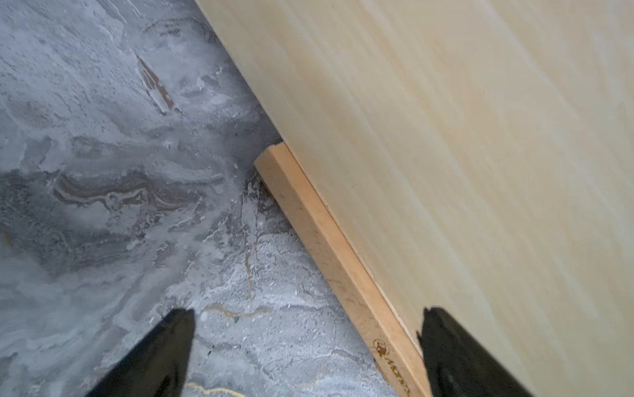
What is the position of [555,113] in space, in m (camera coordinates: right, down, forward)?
(0.096, -0.032, 0.122)

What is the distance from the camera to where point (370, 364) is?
0.252 metres

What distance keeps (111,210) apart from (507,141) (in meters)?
0.230

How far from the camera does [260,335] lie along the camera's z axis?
223 mm

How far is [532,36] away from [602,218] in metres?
0.075

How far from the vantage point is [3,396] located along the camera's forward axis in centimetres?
16.5

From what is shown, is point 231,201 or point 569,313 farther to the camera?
point 231,201

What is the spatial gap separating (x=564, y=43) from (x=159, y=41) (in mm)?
265

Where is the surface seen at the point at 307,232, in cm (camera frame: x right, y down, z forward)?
(-0.7, 2.0, 21.7)

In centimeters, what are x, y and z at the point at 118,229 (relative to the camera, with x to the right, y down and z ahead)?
(-12.8, 1.7, 19.9)

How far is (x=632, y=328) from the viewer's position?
0.458 feet

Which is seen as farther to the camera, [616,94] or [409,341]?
[409,341]

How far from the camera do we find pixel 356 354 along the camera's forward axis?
0.249m

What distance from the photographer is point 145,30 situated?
0.764ft

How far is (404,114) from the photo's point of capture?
0.155m

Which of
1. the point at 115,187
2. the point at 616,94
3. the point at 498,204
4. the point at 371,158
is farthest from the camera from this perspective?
the point at 115,187

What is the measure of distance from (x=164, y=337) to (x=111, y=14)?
0.249 meters

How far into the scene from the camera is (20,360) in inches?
6.69

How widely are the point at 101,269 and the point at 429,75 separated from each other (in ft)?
0.701

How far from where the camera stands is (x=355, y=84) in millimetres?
162

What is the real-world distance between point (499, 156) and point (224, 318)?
187 mm

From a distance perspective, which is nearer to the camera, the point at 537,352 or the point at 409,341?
the point at 537,352

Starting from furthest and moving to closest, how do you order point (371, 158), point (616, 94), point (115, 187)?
1. point (115, 187)
2. point (371, 158)
3. point (616, 94)
